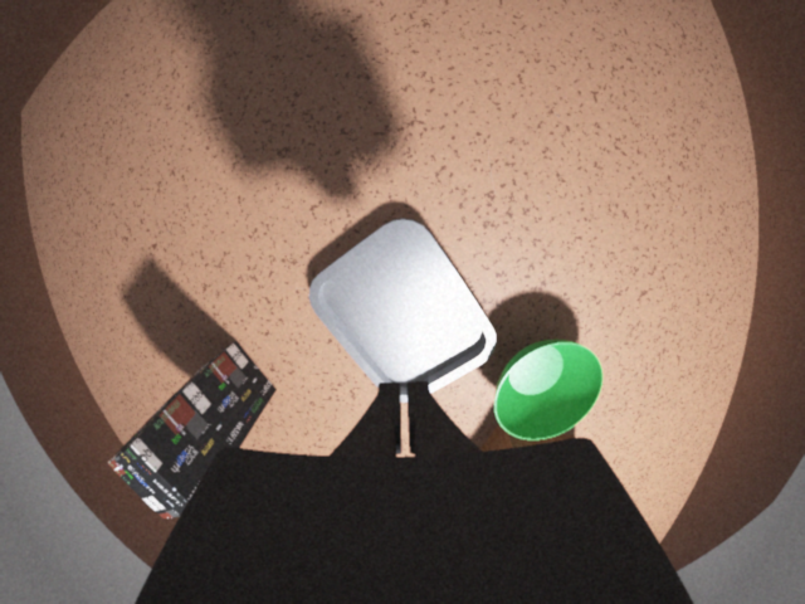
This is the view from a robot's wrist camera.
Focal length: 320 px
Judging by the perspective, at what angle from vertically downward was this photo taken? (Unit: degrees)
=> 19
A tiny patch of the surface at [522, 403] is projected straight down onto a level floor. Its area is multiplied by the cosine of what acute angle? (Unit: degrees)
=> 55
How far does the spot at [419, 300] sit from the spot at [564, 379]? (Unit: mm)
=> 151
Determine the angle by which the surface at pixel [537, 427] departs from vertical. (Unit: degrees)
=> 21
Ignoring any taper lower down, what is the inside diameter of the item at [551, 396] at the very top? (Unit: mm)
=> 91
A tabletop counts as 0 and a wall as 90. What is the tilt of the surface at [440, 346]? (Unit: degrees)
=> 0
